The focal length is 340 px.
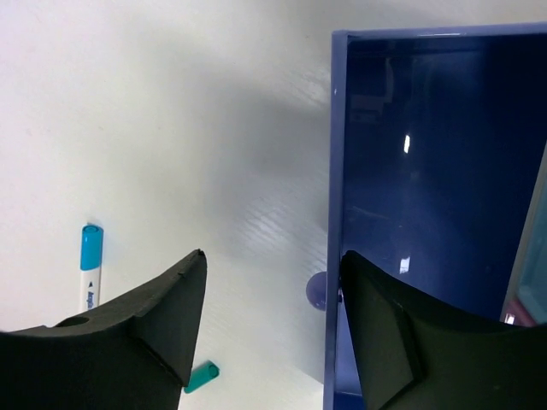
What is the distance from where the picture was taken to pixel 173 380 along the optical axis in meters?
0.10

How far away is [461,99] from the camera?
15.7 cm

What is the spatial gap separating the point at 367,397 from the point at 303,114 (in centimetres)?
13.0

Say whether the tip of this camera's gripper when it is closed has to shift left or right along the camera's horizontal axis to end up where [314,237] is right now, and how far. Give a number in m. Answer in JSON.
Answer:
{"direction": "right", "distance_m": 0.024}

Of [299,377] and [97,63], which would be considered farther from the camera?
[299,377]

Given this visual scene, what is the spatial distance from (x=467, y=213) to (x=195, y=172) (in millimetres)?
151

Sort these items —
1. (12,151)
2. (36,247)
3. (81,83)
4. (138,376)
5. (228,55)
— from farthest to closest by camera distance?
(36,247) → (12,151) → (81,83) → (228,55) → (138,376)

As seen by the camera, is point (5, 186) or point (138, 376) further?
point (5, 186)

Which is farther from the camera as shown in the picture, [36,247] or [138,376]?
[36,247]

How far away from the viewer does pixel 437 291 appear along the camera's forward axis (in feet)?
0.63

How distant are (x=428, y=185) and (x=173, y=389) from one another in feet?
0.48

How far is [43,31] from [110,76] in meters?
0.04

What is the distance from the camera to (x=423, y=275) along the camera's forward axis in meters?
0.19

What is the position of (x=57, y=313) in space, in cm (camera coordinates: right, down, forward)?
(-17.8, 8.4, 26.7)

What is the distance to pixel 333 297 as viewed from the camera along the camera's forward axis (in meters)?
0.12

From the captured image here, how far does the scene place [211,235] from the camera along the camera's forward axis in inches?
8.34

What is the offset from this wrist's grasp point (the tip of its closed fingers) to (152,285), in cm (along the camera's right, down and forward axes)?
(-3.6, 0.2, -4.7)

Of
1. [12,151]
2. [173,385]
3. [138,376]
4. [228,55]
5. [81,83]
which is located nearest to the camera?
[138,376]

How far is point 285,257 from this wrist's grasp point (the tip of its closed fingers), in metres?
0.06

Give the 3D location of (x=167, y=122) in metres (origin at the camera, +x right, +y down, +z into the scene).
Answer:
(-0.064, -0.049, 0.190)

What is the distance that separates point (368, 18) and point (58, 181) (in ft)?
0.69

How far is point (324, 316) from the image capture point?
8.64 inches

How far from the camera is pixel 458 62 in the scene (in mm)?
151

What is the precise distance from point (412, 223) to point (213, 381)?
7.68 inches

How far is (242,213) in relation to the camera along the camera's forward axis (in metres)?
0.20

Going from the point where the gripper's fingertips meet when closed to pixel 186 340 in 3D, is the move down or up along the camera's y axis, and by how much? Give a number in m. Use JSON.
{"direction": "down", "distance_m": 0.024}

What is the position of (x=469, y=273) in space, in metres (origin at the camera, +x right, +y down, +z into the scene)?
(0.105, 0.036, 0.184)
